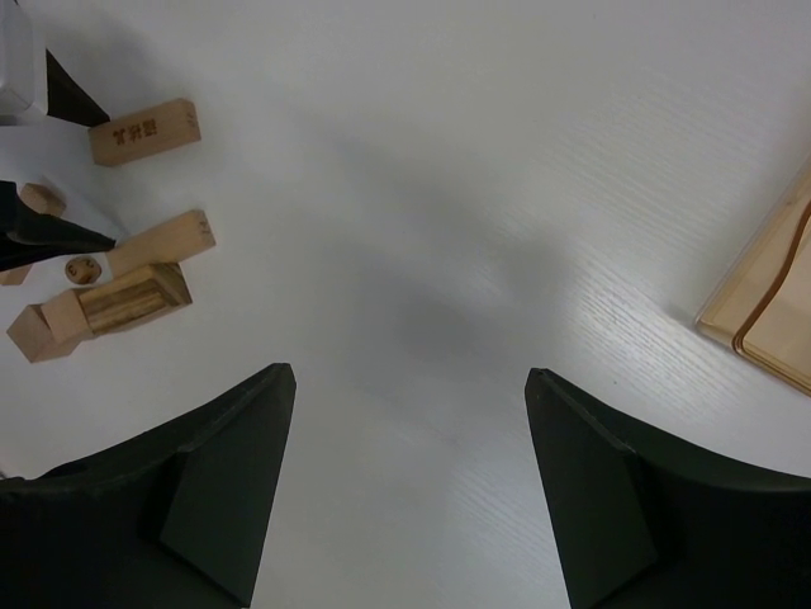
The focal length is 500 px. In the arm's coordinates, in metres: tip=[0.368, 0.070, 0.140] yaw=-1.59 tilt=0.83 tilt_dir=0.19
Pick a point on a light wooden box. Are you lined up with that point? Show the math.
Light wooden box: pixel (767, 305)
Spot straight below the gripper: (465, 332)
Offset right in the image ≈ 0.163 m
Offset up in the image ≈ 0.017 m
Image right, in the arm's axes = (cos(yaw), sin(yaw)) = (cos(-1.59), sin(-1.59)) = (-0.019, -1.000)
Image up, in the arm's axes = (-sin(yaw), cos(yaw)) = (1.000, -0.019)
Move = offset right · image right + offset up · image up = 0.163 · (-0.019, -1.000) + 0.017 · (1.000, -0.019) = (0.014, -0.163) m
New position = tip + move = (0.368, 0.070) + (0.014, -0.163) = (0.382, -0.093) m
Distance to move = √(0.014² + (-0.163)²) = 0.164 m
Lined up (within 0.02 m)? 0.164 ≥ 0.02, so no
